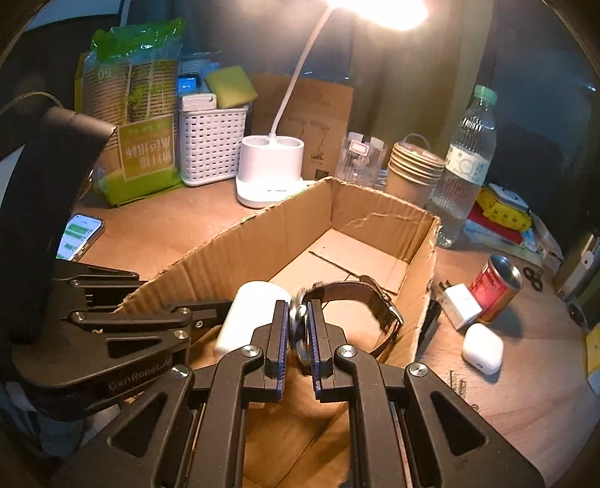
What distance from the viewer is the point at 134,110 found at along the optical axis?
0.20 meters

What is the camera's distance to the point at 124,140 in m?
0.21

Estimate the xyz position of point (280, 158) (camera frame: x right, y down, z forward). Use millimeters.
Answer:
(-22, -119, 304)

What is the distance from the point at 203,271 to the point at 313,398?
11.1cm

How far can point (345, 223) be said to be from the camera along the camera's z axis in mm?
267

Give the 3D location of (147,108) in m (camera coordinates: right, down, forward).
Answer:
(-0.188, -0.173, 0.209)

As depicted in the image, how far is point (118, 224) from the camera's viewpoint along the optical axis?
23.4cm

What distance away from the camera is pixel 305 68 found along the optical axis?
335 millimetres

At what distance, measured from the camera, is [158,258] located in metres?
0.21

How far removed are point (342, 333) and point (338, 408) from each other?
3.01 inches

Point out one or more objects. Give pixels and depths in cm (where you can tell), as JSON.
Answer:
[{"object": "water bottle", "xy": [465, 165]}, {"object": "white plug", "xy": [459, 304], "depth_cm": 18.4}, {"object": "open cardboard box", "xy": [375, 210], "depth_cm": 23.9}, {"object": "red can", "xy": [495, 287]}, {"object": "phone", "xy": [80, 235]}, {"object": "wristwatch", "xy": [300, 327], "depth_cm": 11.0}]

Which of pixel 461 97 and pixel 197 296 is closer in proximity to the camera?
pixel 197 296

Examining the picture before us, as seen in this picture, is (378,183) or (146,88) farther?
(378,183)

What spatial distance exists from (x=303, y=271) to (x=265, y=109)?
26.5 centimetres

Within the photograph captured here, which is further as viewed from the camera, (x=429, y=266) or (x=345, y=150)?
(x=345, y=150)

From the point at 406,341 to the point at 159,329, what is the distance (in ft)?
0.41

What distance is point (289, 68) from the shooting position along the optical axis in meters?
0.35

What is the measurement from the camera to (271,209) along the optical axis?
180mm
